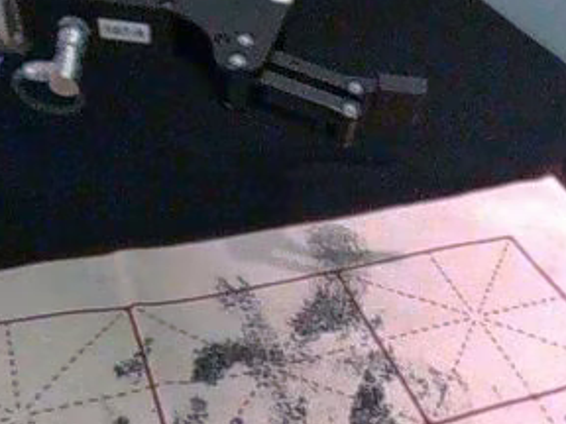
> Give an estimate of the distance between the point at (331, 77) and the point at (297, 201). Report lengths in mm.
~144 millimeters
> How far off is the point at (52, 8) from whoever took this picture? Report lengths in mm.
~291 millimeters
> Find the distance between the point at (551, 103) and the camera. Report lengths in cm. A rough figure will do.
~52 centimeters
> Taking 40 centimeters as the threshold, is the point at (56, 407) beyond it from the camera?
No
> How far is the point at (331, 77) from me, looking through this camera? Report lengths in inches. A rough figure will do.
~11 inches
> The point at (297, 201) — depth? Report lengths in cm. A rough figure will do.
~42 centimeters
